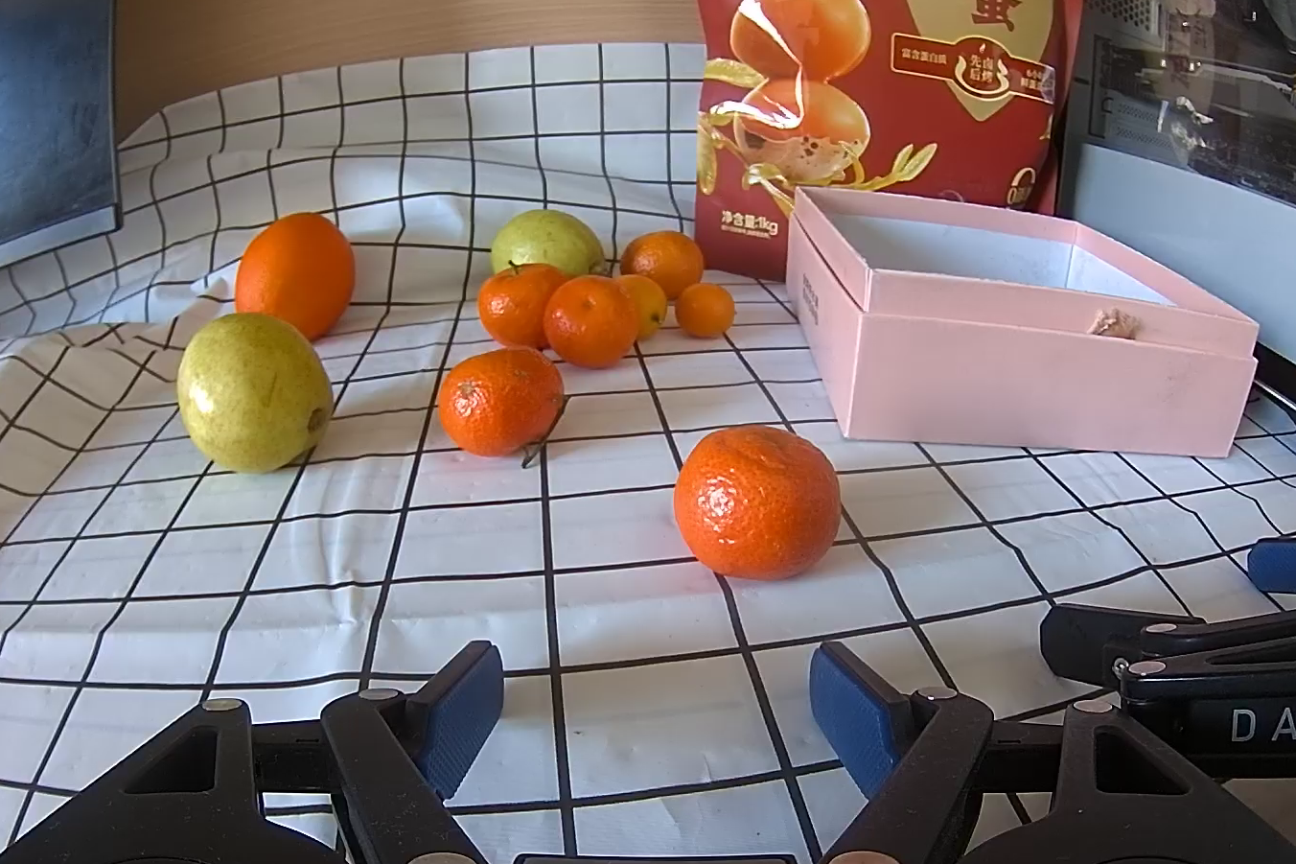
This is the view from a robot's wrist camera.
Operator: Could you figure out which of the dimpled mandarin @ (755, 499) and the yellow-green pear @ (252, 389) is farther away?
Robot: The yellow-green pear.
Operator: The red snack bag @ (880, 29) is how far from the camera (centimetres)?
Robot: 35.6 cm.
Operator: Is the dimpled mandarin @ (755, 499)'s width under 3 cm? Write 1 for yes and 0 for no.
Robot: 0
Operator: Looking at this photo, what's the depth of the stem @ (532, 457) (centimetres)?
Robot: 25.6 cm.
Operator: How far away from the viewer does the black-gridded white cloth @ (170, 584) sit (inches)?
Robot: 7.7 in.
